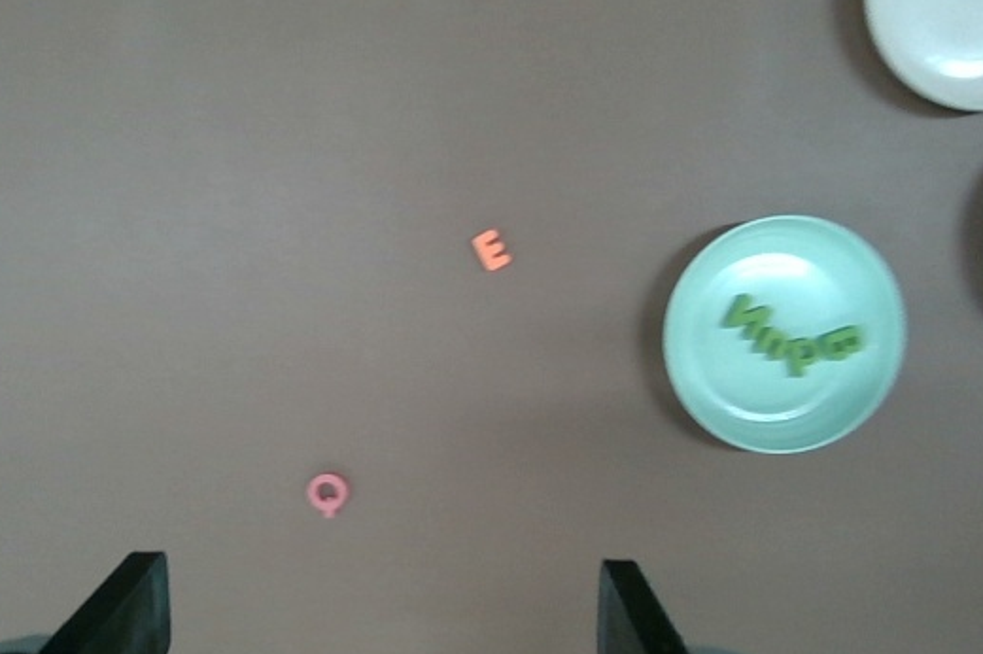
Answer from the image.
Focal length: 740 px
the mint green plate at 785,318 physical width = 20.1 centimeters
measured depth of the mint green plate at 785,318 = 62.3 centimeters
